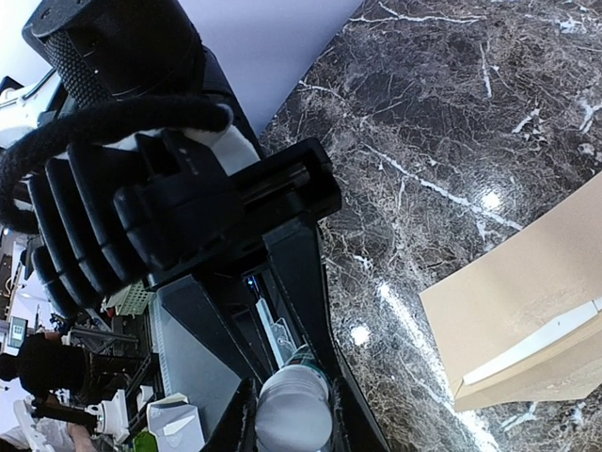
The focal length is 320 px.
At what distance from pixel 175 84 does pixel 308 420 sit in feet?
0.468

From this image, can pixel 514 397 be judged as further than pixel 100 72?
Yes

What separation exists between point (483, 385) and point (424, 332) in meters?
0.079

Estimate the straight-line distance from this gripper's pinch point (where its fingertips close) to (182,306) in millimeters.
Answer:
55

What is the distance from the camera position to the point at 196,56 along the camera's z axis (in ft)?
0.442

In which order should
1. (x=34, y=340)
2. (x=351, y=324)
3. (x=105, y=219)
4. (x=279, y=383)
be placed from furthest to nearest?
(x=34, y=340)
(x=351, y=324)
(x=279, y=383)
(x=105, y=219)

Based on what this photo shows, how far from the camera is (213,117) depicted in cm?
7.0

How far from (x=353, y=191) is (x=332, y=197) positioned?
10.79 inches

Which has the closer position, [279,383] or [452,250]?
[279,383]

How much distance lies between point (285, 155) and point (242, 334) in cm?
7.4

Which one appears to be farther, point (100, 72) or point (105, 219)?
point (100, 72)

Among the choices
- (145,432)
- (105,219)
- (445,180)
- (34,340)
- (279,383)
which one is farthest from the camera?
(34,340)

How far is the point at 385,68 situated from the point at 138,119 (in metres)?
0.457

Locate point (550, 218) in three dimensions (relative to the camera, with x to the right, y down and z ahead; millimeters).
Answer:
(222, -7, 215)

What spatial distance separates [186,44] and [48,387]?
2.726 meters

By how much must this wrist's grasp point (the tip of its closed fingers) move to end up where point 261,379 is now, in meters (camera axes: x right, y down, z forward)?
(-0.013, 0.011, 0.029)

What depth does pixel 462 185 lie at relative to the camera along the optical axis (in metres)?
0.293

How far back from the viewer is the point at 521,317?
0.698 feet

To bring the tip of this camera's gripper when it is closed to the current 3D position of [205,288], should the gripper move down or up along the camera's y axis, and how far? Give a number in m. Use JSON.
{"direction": "up", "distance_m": 0.028}

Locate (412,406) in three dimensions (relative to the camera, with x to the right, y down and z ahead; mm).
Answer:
(116, 173, 263)

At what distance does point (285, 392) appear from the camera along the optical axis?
0.083 m

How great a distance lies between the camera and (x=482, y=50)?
302 millimetres

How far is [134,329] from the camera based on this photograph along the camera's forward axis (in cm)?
306.4

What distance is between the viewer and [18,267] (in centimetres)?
272.1

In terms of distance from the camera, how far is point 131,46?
0.331 feet

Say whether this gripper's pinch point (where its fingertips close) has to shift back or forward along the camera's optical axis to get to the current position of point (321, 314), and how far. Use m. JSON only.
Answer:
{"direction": "forward", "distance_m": 0.027}

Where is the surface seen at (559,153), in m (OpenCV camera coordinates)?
(0.244, -0.067, 0.219)
